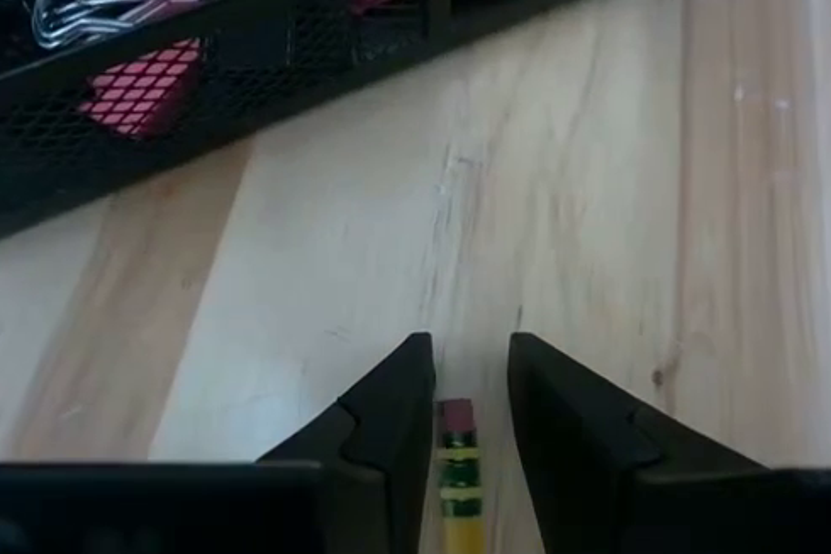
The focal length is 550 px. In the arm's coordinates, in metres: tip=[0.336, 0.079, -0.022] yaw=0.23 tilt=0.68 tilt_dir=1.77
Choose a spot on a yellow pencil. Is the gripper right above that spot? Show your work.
Yellow pencil: pixel (458, 481)
Going straight down, the gripper lands at: (472, 364)
Gap right in the picture ≈ -0.003 m
Gap up in the picture ≈ -0.023 m
Picture right, in the arm's axes = (cos(yaw), sin(yaw)) = (cos(0.23), sin(0.23)) = (0.974, 0.228)
Picture up, in the arm's axes = (-sin(yaw), cos(yaw)) = (-0.228, 0.974)
Move = gap right × picture right + gap up × picture up = -0.003 × (0.974, 0.228) + (-0.023) × (-0.228, 0.974) = (0.002, -0.023) m
Goal = tip + move = (0.336, 0.079) + (0.002, -0.023) = (0.338, 0.056) m
Distance to move = √(0.002² + (-0.023)²) = 0.023 m
Lined up (within 0.02 m)? 0.023 ≥ 0.02, so no
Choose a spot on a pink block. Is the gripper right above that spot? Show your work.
Pink block: pixel (139, 87)
Going straight down, the gripper lands at: (472, 364)
Gap right in the picture ≈ -0.070 m
Gap up in the picture ≈ 0.054 m
Picture right, in the arm's axes = (cos(yaw), sin(yaw)) = (cos(0.23), sin(0.23)) = (0.974, 0.228)
Picture up, in the arm's axes = (-sin(yaw), cos(yaw)) = (-0.228, 0.974)
Move = gap right × picture right + gap up × picture up = -0.070 × (0.974, 0.228) + 0.054 × (-0.228, 0.974) = (-0.080, 0.037) m
Goal = tip + move = (0.336, 0.079) + (-0.080, 0.037) = (0.256, 0.116) m
Distance to move = √((-0.080)² + 0.037²) = 0.088 m
Lined up (within 0.02 m)? 0.088 ≥ 0.02, so no
